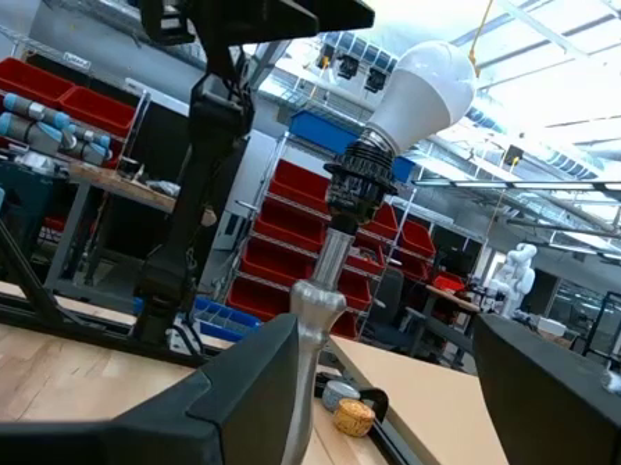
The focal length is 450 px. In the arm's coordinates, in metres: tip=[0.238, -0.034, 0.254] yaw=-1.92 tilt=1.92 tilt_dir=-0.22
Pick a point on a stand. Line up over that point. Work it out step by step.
Stand: at (329, 278)
Spot straight below the gripper: below the picture
Gap right in the picture ≈ -0.021 m
Gap up in the picture ≈ 0.198 m
Picture right, in the arm's axes = (cos(yaw), sin(yaw)) = (cos(-1.92), sin(-1.92)) = (-0.342, -0.940)
Picture up, in the arm's axes = (-sin(yaw), cos(yaw)) = (0.940, -0.342)
Move = gap right × picture right + gap up × picture up = -0.021 × (-0.342, -0.940) + 0.198 × (0.940, -0.342) = (0.193, -0.048) m
New position = tip + move = (0.238, -0.034) + (0.193, -0.048) = (0.431, -0.082) m
Distance to move = √(0.193² + (-0.048)²) = 0.199 m
Lined up already (within 0.02 m)? 0.199 ≥ 0.02, so no
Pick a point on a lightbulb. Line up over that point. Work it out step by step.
Lightbulb: at (425, 85)
Spot straight below the gripper: below the picture
Gap right in the picture ≈ -0.003 m
Gap up in the picture ≈ 0.182 m
Picture right, in the arm's axes = (cos(yaw), sin(yaw)) = (cos(-1.92), sin(-1.92)) = (-0.342, -0.940)
Picture up, in the arm's axes = (-sin(yaw), cos(yaw)) = (0.940, -0.342)
Move = gap right × picture right + gap up × picture up = -0.003 × (-0.342, -0.940) + 0.182 × (0.940, -0.342) = (0.172, -0.059) m
New position = tip + move = (0.238, -0.034) + (0.172, -0.059) = (0.410, -0.093) m
Distance to move = √(0.172² + (-0.059)²) = 0.182 m
Lined up already (within 0.02 m)? 0.182 ≥ 0.02, so no
